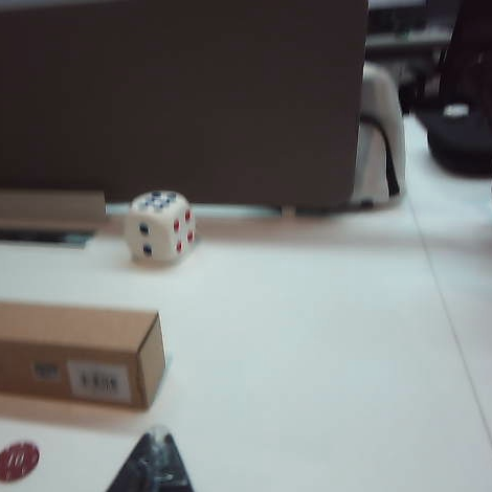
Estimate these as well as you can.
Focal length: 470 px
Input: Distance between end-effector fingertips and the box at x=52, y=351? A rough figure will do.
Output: 37 centimetres
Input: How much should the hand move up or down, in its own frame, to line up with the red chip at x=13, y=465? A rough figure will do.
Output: down: 28 centimetres
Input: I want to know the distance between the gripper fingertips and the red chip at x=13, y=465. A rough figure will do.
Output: 37 centimetres
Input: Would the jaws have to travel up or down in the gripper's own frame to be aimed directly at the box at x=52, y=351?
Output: down
